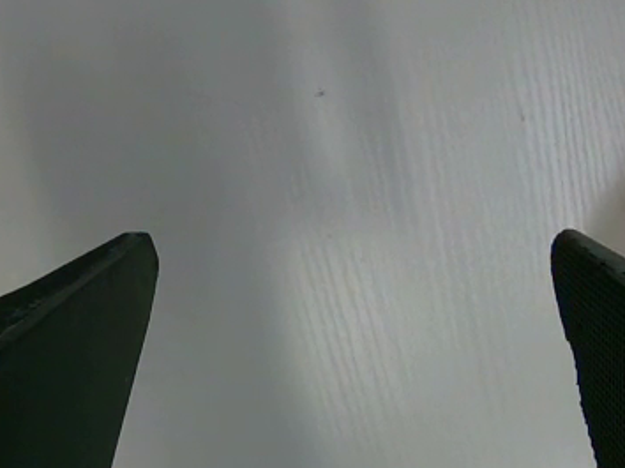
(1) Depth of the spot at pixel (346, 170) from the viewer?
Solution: It's 28 centimetres away.
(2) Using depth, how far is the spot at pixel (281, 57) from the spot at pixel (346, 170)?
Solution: approx 5 centimetres
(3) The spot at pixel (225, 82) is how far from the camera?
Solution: Close to 27 centimetres.
